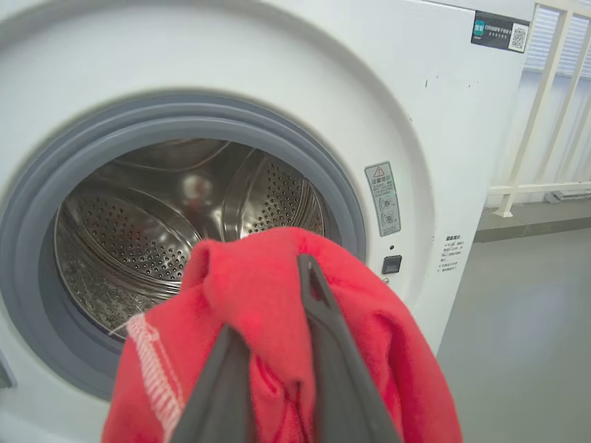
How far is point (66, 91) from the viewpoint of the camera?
17.8 cm

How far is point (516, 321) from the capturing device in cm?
90.0

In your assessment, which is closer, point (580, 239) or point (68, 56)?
point (68, 56)

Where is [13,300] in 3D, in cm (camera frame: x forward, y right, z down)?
(21.9, -21.9, 6.2)

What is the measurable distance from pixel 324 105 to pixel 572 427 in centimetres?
84.3

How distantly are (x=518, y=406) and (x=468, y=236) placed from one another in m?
0.59

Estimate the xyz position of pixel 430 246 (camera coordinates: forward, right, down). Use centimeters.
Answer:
(32.2, 14.1, 2.6)

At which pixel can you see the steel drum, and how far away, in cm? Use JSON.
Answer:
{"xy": [135, 240], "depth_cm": 53.4}

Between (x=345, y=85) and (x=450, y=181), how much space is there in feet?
0.47

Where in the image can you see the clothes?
(375, 344)

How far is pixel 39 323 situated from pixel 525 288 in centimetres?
128.3

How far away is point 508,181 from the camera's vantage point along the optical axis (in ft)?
4.49

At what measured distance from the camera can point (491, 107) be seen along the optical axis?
0.28 metres

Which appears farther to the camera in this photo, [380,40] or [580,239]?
[580,239]

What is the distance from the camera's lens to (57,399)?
26.8 cm

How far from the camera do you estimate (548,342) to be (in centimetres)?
82.8

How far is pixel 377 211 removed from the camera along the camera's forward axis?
0.986 ft

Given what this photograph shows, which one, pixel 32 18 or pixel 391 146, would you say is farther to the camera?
pixel 391 146

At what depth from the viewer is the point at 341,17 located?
0.663 ft
